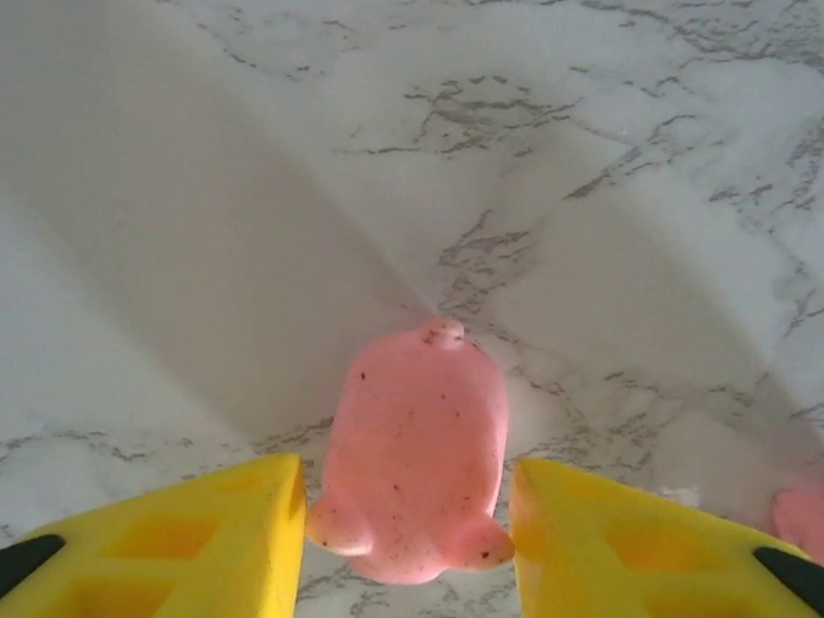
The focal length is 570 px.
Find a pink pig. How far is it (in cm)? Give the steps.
Location: (417, 441)
Edge pixels: (402, 333), (412, 582)
Size in the image = √((412 − 402)² + (582 − 333)²) = 249 px
Actual size ≈ 4.0 cm
Depth = focal length × actual size ÷ size in the image = 570 × 4.0 ÷ 249 = 9.2 cm
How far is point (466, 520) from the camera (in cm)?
8.7
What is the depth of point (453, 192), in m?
0.11
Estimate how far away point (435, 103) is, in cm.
10.6
